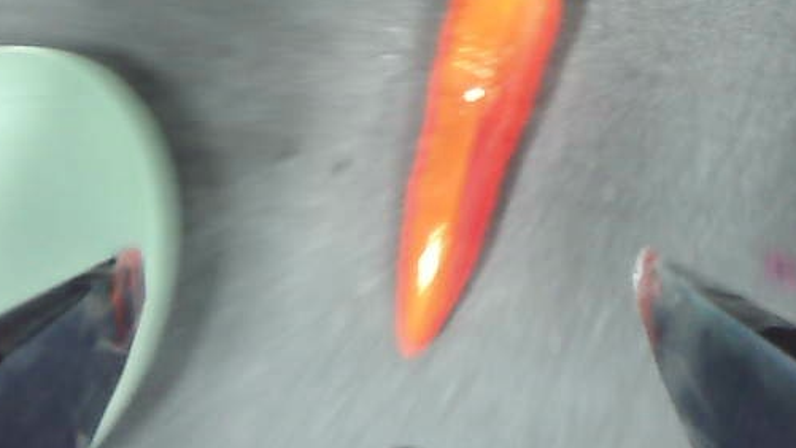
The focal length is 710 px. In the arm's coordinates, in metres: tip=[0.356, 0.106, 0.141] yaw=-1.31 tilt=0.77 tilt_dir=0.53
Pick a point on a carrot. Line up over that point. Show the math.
Carrot: at (479, 118)
Where the gripper would land: (483, 334)
Offset right in the picture: about 0.005 m
Offset up in the picture: about 0.067 m
Picture right, in the arm's axes = (cos(yaw), sin(yaw)) = (cos(-1.31), sin(-1.31)) = (0.258, -0.966)
Picture up, in the arm's axes = (-sin(yaw), cos(yaw)) = (0.966, 0.258)
Move = offset right * picture right + offset up * picture up = 0.005 * (0.258, -0.966) + 0.067 * (0.966, 0.258) = (0.066, 0.012) m
New position = tip + move = (0.356, 0.106) + (0.066, 0.012) = (0.422, 0.118) m
Length of the move = sqrt(0.066^2 + 0.012^2) = 0.067 m
Lined up to begin with (within 0.02 m)? 0.067 >= 0.02, so no
